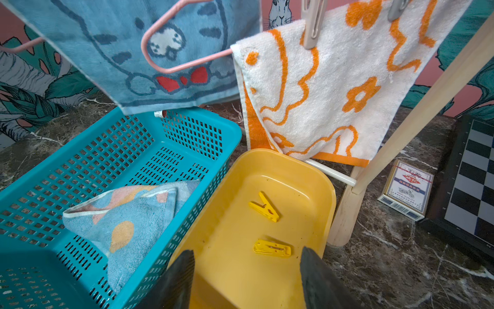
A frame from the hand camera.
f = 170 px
> For the yellow tray at pixel (x=240, y=278) to reach the teal basket at pixel (x=139, y=149), which depth direction relative to the camera is needed: farther or closer?
farther
> Toward the teal basket at pixel (x=139, y=149): must the yellow tray at pixel (x=240, y=278) shift left or right in the frame?
left
> Which vertical direction in the image is the yellow tray at pixel (x=240, y=278) from the teal basket at pixel (x=139, y=149)? Answer up or down.
down
